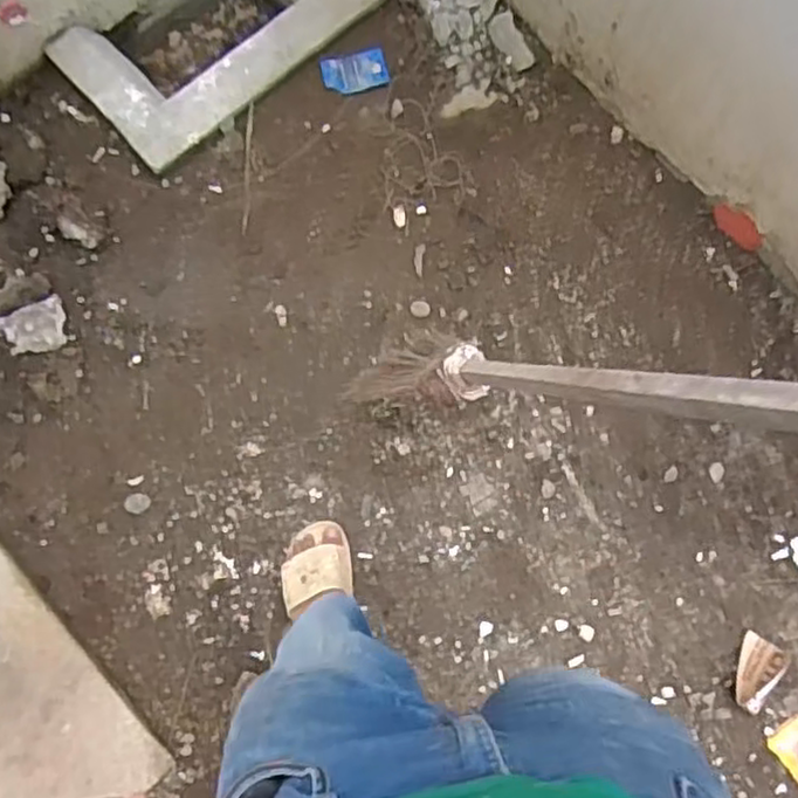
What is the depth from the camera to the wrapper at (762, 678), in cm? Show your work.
Edges: (775, 644), (738, 705)
Physical span across the line of sight ≈ 12.3 cm
Span in the image = √((775 − 738)² + (705 − 644)²) = 71 px
Focal length ≈ 800 px
Depth = focal length × physical span ÷ span in the image = 800 × 12.3 ÷ 71 = 138.6 cm
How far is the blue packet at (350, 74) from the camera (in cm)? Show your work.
Edges: (322, 81), (388, 66)
Physical span across the line of sight ≈ 13.1 cm
Span in the image = √((388 − 322)² + (81 − 66)²) = 68 px
Depth = focal length × physical span ÷ span in the image = 800 × 13.1 ÷ 68 = 154.1 cm
